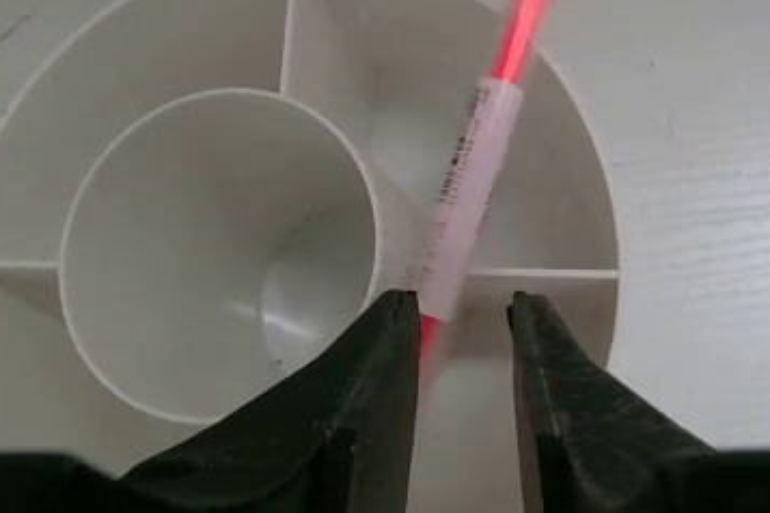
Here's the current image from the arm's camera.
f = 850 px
**Question:** If the round white cup at (229, 238) switched sides relative to the gripper, would it end up on the camera's left?
**Answer:** no

**Question:** To swap the places of the round white cup at (229, 238) and the pink pen at (495, 108), which way in the image must the round white cup at (229, 238) move, left or right?
**Answer:** right

